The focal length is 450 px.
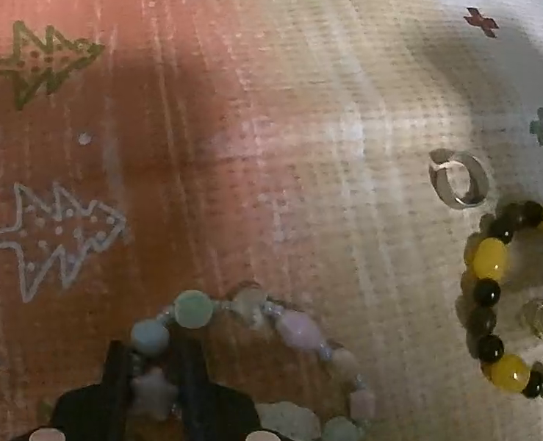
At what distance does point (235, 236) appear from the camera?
128mm

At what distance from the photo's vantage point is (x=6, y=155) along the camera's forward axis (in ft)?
0.399

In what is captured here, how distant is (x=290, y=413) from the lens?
114mm

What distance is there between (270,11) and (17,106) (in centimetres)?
9.9

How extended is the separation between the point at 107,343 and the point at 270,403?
0.047 meters

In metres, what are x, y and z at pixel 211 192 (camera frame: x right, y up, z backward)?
(-0.017, 0.008, -0.131)

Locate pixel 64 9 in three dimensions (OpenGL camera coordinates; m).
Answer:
(-0.073, 0.082, -0.145)

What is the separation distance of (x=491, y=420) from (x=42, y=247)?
0.151 m

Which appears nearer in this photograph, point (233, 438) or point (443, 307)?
point (233, 438)

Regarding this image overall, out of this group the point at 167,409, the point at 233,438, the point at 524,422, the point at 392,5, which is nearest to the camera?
the point at 233,438

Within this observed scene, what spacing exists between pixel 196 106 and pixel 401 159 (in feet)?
0.230

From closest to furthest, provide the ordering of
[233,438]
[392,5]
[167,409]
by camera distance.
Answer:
[233,438], [167,409], [392,5]

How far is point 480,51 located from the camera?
0.578 feet

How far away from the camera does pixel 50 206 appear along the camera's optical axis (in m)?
0.119

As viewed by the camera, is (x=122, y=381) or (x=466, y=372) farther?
(x=466, y=372)

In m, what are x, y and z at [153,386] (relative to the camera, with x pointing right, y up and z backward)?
(-0.029, -0.043, -0.108)

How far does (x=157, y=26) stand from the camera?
0.149 metres

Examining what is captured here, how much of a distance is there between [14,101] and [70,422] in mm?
108

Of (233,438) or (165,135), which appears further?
(165,135)

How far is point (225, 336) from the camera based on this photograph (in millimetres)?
118

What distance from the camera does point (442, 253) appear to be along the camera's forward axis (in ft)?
0.462

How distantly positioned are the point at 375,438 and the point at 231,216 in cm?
7.7

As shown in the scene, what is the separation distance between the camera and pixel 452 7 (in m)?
0.184
